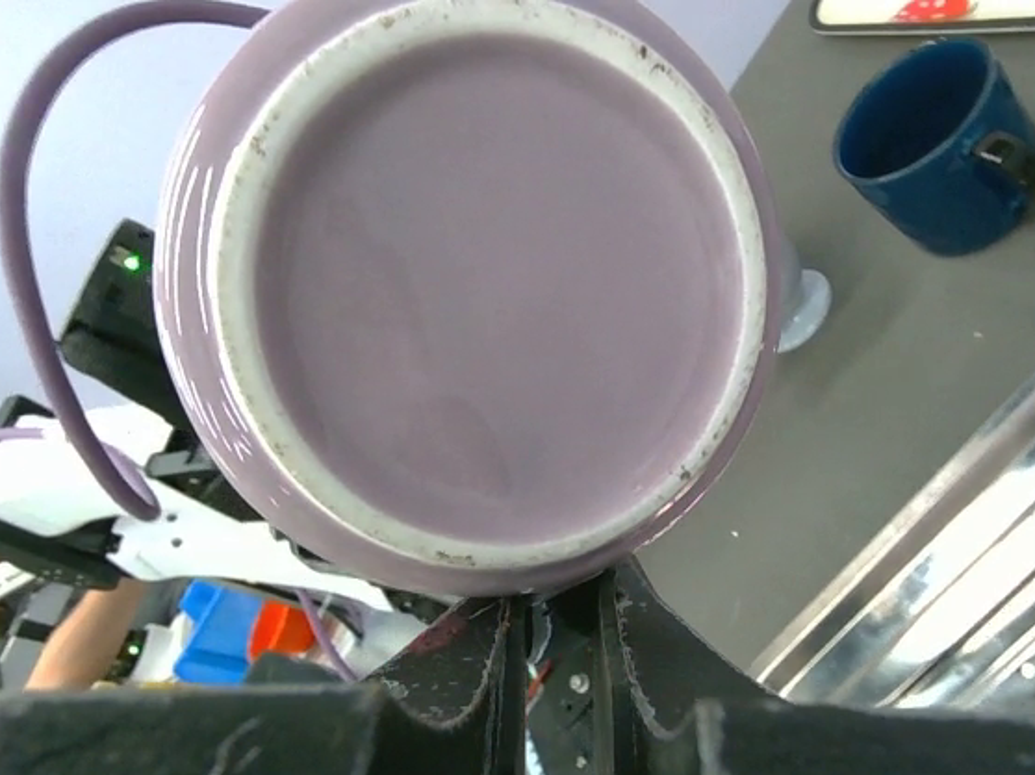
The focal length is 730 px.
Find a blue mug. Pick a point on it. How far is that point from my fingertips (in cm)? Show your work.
Where the fingertips would meet: pixel (569, 550), depth ~ 14.9 cm
Blue mug: pixel (972, 180), depth ~ 37.2 cm
Forward = object depth - fingertip depth = 37.2 - 14.9 = 22.3 cm
Right of the fingertips ~ 20.3 cm
Down from the fingertips ~ -16.0 cm
Straight-line distance = sqrt(forward**2 + right**2 + down**2) = sqrt(22.3**2 + 20.3**2 + (-16.0)**2) = 34.1 cm
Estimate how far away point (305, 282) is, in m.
0.09
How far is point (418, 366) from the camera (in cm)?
9.3
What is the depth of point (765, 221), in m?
0.10
